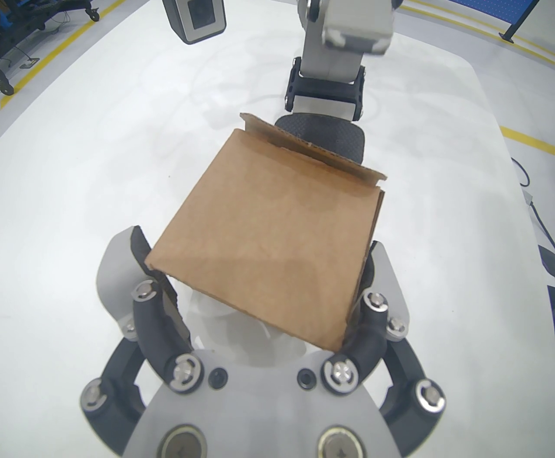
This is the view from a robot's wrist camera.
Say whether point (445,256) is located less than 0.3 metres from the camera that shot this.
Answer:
Yes
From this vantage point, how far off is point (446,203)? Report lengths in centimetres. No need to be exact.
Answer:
The depth is 21 centimetres.
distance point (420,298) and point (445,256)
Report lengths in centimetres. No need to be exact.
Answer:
Roughly 5 centimetres.
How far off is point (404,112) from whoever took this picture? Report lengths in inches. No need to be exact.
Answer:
Depth: 10 inches.
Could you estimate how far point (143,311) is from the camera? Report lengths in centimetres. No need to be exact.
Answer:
Roughly 7 centimetres.
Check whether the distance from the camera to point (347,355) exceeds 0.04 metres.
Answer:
Yes
